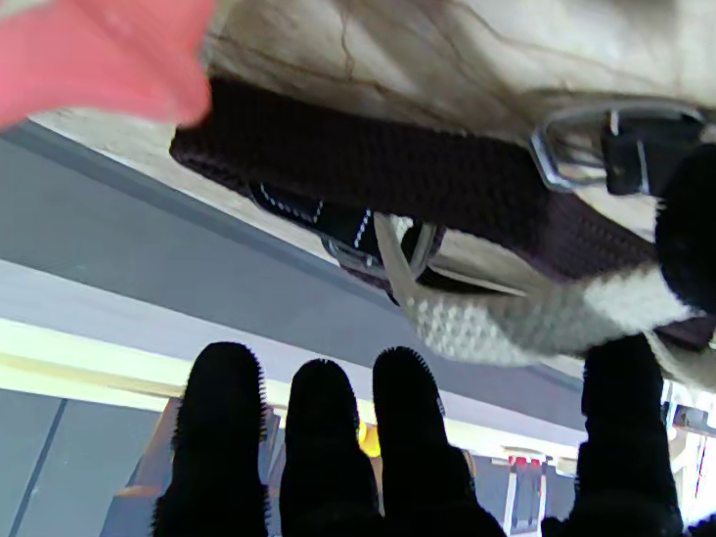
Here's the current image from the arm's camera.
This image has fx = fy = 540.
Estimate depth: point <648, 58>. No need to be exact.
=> The camera is 10 centimetres from point <648, 58>.
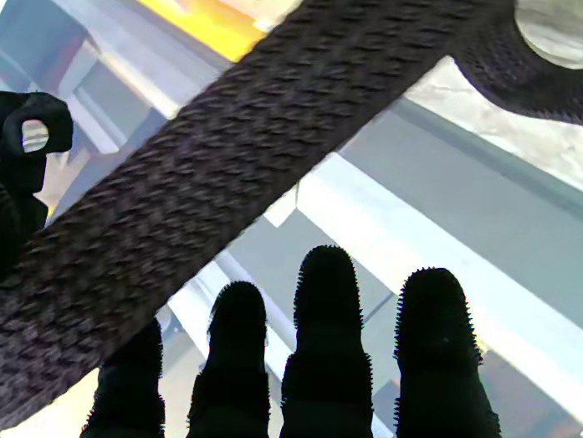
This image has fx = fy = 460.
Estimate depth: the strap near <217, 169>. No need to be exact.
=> The camera is 11 centimetres from the strap near <217, 169>.
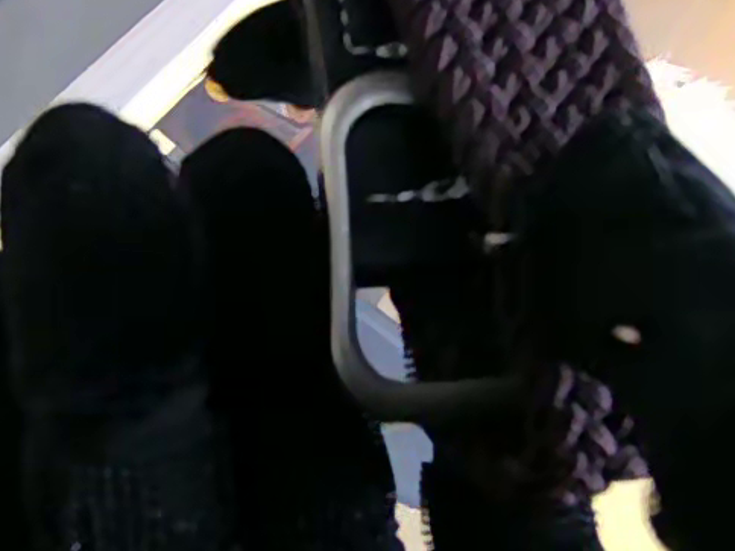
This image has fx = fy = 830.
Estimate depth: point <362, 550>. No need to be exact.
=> The camera is 10 centimetres from point <362, 550>.
